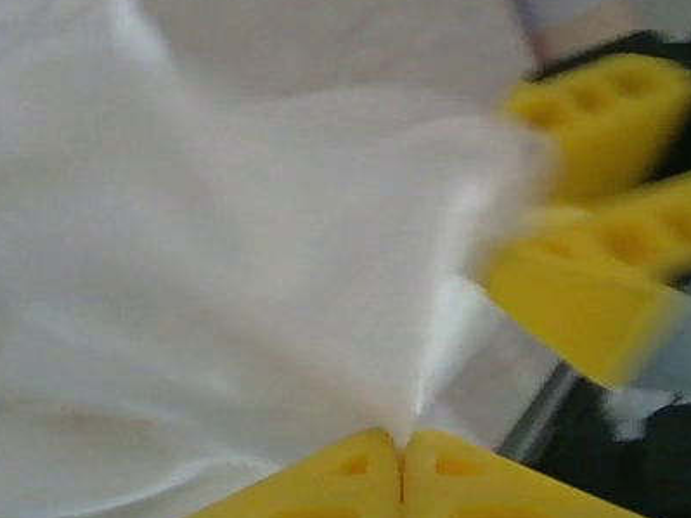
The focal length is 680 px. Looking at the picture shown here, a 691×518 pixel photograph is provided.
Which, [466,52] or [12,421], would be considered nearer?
[12,421]

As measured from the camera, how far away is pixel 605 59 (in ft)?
0.536

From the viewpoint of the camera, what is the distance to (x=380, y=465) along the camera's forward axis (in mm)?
81

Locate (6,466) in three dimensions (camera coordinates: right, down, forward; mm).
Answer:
(-104, 64, 221)

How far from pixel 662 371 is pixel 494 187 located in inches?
2.11

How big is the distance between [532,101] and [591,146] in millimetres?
18

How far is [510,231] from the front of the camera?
0.143 metres

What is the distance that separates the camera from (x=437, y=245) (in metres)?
0.141

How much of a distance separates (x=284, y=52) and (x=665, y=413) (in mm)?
336

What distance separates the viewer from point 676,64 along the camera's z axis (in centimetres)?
15.9

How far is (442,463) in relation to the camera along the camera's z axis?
0.268ft

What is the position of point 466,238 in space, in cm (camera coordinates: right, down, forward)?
(2.6, -0.4, 14.3)

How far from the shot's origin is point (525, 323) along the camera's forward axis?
145 mm

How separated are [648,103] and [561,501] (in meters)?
0.115

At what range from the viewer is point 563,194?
0.533ft

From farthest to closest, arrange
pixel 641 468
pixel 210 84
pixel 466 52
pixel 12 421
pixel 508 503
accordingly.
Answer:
pixel 466 52
pixel 641 468
pixel 210 84
pixel 12 421
pixel 508 503

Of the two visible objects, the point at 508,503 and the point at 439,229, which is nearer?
the point at 508,503

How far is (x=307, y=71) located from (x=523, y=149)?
0.277 metres

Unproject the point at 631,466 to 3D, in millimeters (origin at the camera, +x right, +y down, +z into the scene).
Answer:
(189, 137, 444)

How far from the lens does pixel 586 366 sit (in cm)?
14.3

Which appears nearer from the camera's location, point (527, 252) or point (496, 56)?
point (527, 252)

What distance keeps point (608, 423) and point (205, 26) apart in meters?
0.392

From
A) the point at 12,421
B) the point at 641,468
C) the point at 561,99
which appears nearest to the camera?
the point at 561,99
